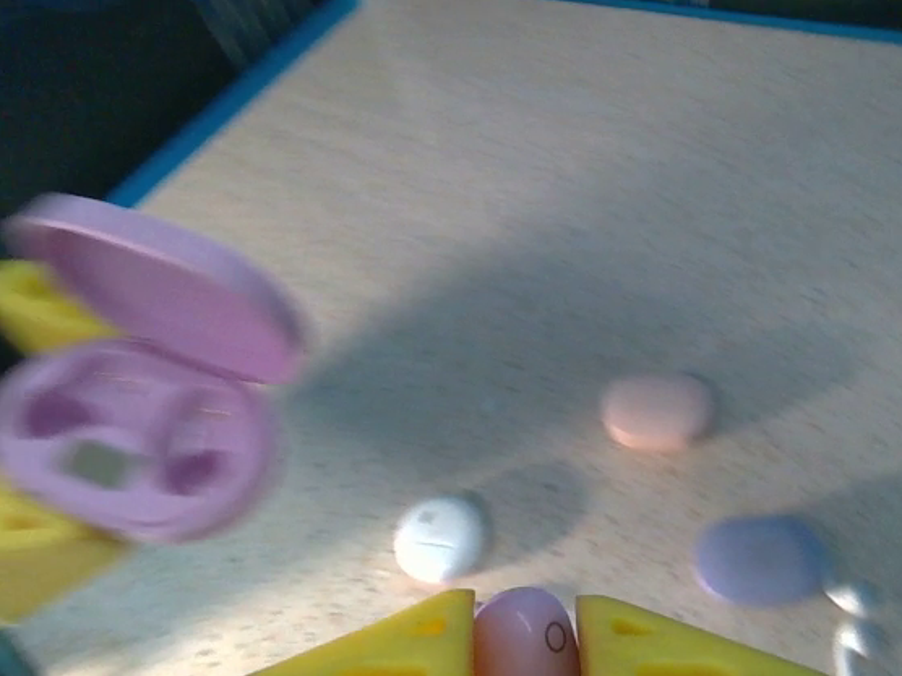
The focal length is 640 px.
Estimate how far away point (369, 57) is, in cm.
66.6
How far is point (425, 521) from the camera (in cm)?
35.0
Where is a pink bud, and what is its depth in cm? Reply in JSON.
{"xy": [524, 668], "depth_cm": 8.5}
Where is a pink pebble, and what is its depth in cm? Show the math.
Location: (656, 410)
Edges: (602, 416), (714, 411)
Apparent size = sqrt((714 - 602)^2 + (416 - 411)^2) = 112 px
Real size: about 6.1 cm
Distance from the camera = focal length * real size / apparent size = 640 * 6.1 / 112 = 34.9 cm
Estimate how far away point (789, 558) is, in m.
0.29
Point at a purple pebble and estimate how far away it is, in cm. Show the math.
Location: (761, 556)
Edges: (695, 560), (831, 560)
Apparent size = 831 - 695 = 136 px
Real size: about 6.1 cm
Distance from the camera = focal length * real size / apparent size = 640 * 6.1 / 136 = 28.7 cm
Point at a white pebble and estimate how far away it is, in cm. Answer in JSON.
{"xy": [440, 537], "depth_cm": 34.4}
